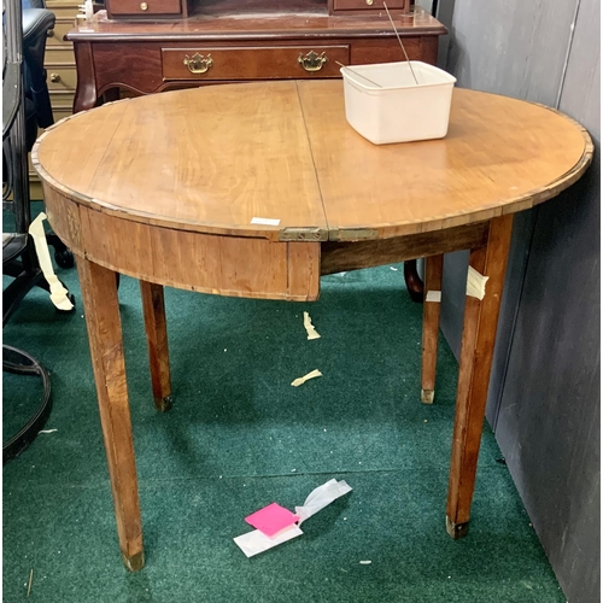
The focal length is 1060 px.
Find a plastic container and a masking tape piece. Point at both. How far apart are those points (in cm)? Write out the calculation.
Plastic container: pixel (398, 101), depth: about 189.6 cm
Masking tape piece: pixel (47, 264), depth: about 204.2 cm
Difference across the image: about 72.0 cm
Depth difference = 204.2 - 189.6 = 14.6 cm
Straight-line distance = sqrt(difference across the image^2 + depth difference^2) = sqrt(72.0^2 + 14.6^2) = 73.5 cm
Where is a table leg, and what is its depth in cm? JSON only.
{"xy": [475, 372], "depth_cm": 202.9}
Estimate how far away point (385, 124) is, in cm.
192.7
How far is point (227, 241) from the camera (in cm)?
165.2
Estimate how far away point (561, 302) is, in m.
2.071
